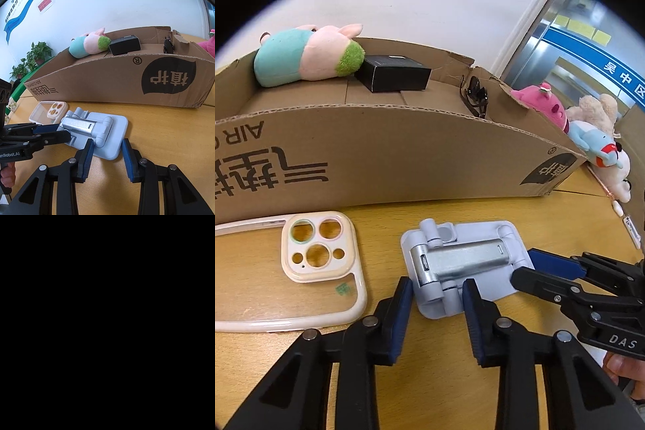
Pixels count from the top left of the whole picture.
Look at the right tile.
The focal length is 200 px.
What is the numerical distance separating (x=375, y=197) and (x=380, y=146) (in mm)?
47

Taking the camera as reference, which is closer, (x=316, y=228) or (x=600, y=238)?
(x=316, y=228)

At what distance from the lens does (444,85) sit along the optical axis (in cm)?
37.6

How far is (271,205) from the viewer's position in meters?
0.108

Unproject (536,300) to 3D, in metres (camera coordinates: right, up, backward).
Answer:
(0.095, -0.075, -0.152)

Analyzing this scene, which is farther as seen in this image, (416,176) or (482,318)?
(416,176)

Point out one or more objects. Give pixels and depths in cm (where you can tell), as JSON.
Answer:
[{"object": "pale blue folding phone stand", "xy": [462, 261], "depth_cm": 12.5}, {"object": "cardboard box", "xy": [370, 149], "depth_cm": 10.5}, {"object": "black box", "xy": [396, 73], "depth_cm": 25.3}, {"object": "plush toy", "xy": [310, 55]}, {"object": "cream phone case", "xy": [271, 271], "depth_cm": 9.7}]

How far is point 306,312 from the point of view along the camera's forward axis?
93mm

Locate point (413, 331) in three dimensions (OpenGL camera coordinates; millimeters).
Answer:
(-11, -71, -110)

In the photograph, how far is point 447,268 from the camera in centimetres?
11.9

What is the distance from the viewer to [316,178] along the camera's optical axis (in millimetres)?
108

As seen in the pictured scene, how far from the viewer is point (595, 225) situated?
284 mm

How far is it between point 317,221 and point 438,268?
0.084 meters

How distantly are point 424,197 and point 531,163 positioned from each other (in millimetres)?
99

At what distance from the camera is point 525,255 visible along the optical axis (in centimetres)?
15.5

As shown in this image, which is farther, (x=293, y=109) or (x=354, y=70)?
(x=354, y=70)

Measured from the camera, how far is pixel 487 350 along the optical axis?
0.201 feet

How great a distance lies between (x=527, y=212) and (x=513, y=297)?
0.353 ft
